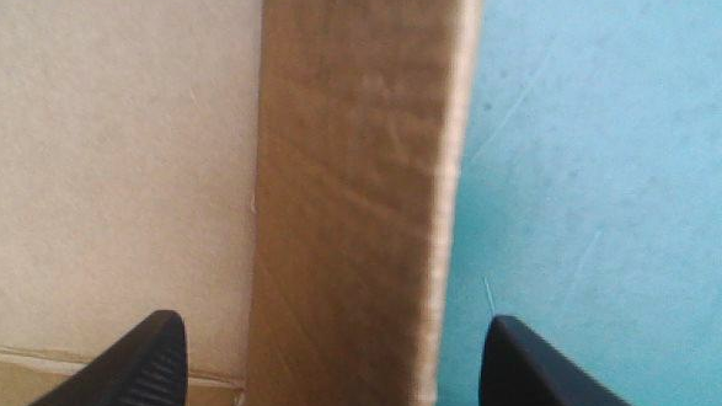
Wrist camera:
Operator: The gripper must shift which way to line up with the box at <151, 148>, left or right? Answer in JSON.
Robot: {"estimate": "left"}
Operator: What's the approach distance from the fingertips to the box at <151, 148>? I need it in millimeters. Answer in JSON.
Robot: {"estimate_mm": 72}
